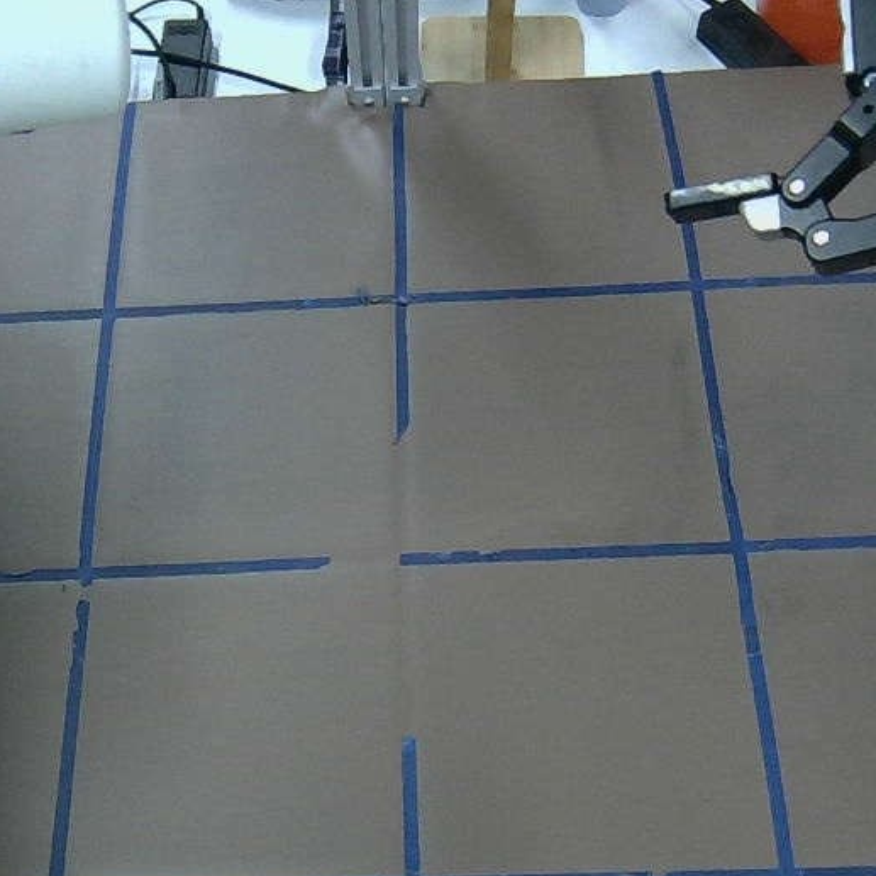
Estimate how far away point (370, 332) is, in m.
0.97
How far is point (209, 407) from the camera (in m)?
0.95
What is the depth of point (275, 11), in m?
1.23
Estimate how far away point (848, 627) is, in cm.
83.9
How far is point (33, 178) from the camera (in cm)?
105.0
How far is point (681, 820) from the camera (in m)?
0.79
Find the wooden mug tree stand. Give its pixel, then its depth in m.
(504, 44), 1.169 m
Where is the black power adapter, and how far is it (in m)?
(732, 31), 1.153 m
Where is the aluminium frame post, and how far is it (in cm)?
(380, 7), 97.1 cm
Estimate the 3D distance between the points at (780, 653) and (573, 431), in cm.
22.9
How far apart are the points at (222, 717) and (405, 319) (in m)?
0.36
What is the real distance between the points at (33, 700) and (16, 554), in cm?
11.9
